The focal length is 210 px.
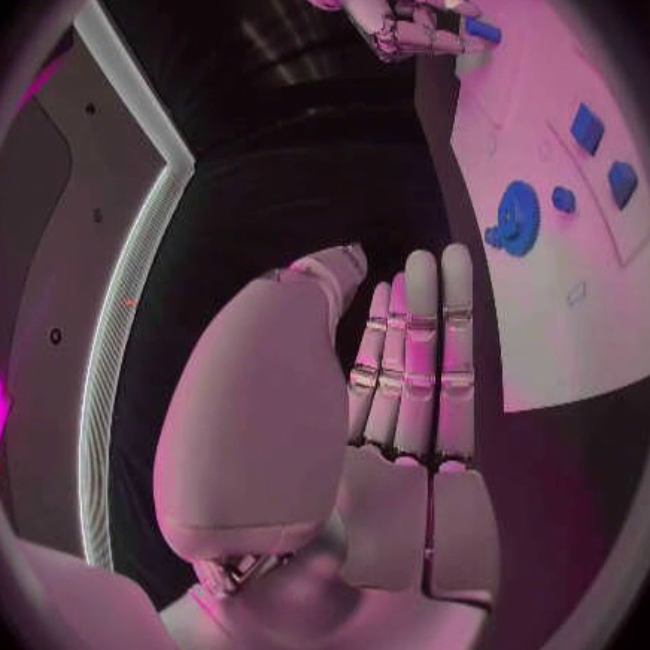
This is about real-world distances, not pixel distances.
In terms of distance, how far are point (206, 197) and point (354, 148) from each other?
100.6cm

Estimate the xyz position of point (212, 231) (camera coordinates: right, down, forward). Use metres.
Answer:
(-0.662, -0.444, 1.041)

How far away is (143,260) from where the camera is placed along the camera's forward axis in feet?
3.695

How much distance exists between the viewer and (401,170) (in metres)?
0.811

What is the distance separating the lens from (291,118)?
3.546ft

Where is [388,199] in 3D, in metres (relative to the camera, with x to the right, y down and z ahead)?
(0.275, -0.437, 0.792)

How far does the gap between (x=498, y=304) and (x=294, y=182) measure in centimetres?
102.2

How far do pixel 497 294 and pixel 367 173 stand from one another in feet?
2.765

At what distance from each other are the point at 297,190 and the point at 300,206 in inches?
4.01

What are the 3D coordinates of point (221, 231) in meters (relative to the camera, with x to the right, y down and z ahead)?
(-0.585, -0.425, 1.015)

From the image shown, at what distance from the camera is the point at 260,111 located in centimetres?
103.7

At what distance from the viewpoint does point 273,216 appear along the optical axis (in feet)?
3.064

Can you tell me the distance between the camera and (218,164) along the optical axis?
4.014 feet

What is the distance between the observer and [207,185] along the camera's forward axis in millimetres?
1195

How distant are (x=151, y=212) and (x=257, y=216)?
1.101 m

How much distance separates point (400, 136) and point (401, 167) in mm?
215

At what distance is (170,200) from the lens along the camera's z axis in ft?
4.208

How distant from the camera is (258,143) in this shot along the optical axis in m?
1.137
